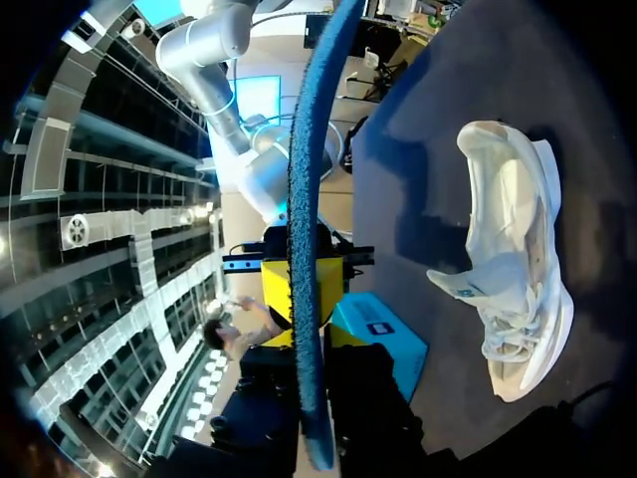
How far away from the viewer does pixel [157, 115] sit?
3.22 m

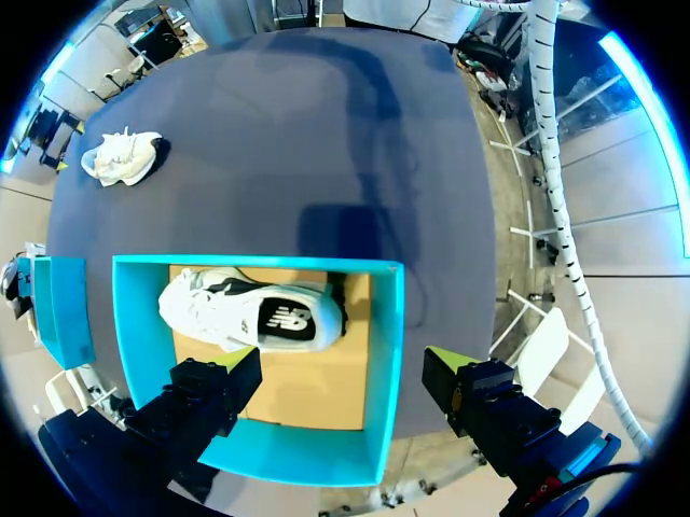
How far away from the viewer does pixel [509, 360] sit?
1.12 m

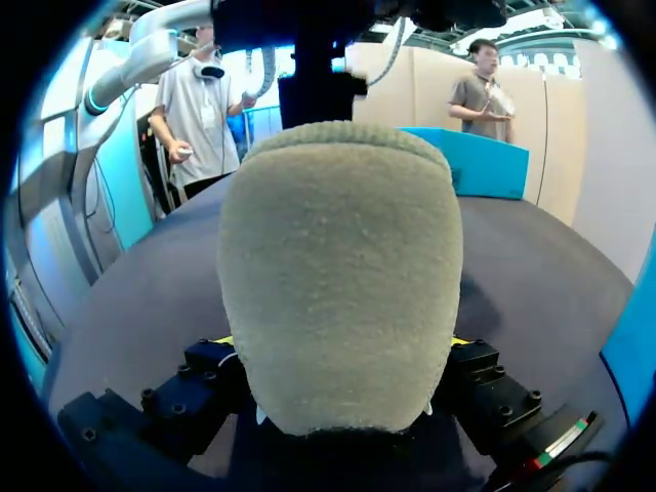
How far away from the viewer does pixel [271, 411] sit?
0.05 m

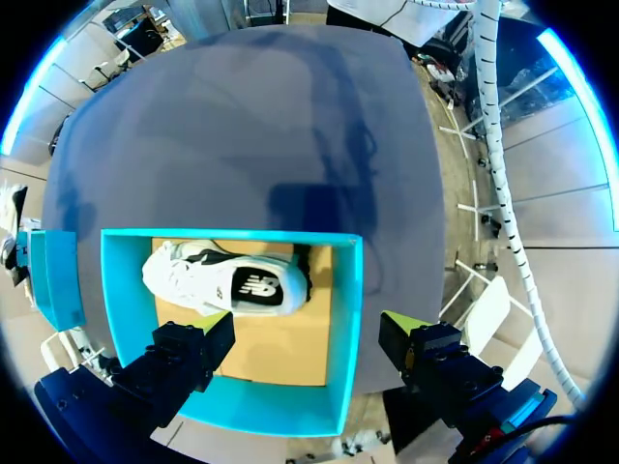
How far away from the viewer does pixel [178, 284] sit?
0.24 m

